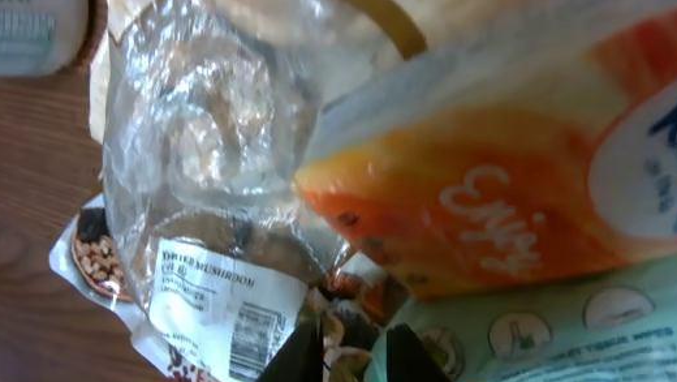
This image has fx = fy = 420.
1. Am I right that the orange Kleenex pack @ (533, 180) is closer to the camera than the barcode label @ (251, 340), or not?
Yes.
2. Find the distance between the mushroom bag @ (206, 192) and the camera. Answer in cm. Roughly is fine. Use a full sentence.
From the viewpoint of this photo, the mushroom bag @ (206, 192) is 13 cm away.
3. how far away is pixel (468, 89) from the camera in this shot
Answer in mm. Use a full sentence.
From the lens, pixel (468, 89) is about 61 mm away.
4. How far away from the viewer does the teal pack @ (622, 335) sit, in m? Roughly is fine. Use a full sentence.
The teal pack @ (622, 335) is at a depth of 0.08 m.
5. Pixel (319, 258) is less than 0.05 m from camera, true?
No.
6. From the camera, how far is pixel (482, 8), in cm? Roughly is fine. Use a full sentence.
Measured from the camera, pixel (482, 8) is 8 cm away.
